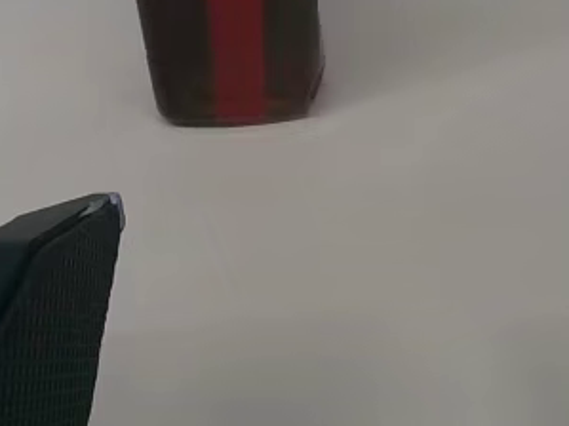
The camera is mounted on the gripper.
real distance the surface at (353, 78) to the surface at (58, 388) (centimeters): 13
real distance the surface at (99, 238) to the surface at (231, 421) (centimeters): 4
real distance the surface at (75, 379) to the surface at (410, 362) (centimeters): 6
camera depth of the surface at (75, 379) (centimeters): 8
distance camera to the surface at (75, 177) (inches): 7
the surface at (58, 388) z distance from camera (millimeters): 80
